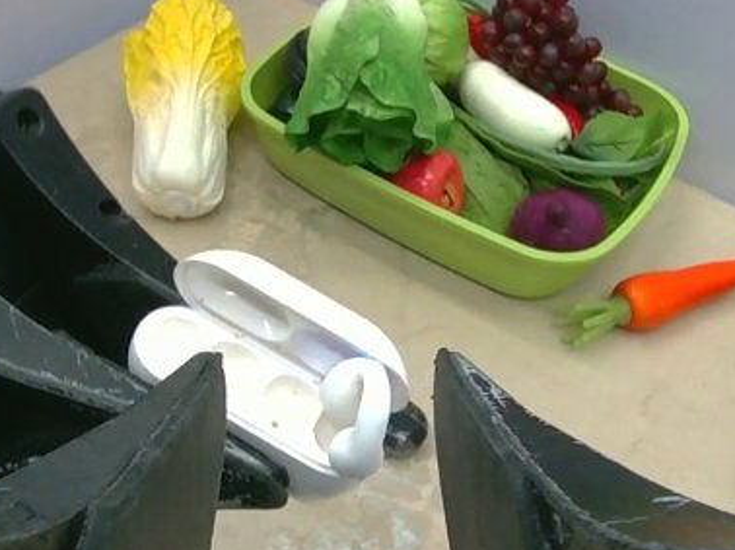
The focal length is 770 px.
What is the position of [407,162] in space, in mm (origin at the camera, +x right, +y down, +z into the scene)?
(31, -88, 603)

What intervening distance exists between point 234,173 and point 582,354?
0.343 metres

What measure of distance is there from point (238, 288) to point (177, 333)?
1.9cm

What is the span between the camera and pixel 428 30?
0.663m

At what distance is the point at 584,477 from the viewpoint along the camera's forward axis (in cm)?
8.5

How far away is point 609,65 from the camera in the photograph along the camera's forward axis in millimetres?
727

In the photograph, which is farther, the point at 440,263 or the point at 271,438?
the point at 440,263

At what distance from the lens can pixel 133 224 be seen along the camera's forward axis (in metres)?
0.212

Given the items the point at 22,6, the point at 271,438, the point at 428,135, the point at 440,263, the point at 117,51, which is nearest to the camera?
the point at 271,438

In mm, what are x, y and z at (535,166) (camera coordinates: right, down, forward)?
(141, -92, 652)

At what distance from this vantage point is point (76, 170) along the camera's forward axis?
0.209 m

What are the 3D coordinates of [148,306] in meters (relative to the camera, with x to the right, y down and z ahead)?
(-0.059, 0.008, 0.205)

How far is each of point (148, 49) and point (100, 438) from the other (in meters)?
0.629

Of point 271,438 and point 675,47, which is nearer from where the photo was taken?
point 271,438

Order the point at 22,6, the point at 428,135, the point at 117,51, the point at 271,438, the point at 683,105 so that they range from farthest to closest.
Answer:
the point at 117,51 → the point at 22,6 → the point at 683,105 → the point at 428,135 → the point at 271,438

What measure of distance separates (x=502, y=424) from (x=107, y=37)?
32.69 inches

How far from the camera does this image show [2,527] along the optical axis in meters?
0.063

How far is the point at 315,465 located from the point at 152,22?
58.6 cm

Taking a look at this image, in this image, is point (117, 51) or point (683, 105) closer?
point (683, 105)

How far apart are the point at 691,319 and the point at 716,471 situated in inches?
5.33

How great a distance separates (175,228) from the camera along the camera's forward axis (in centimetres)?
64.6

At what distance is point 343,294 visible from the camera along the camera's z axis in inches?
24.42

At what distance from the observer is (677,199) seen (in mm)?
729
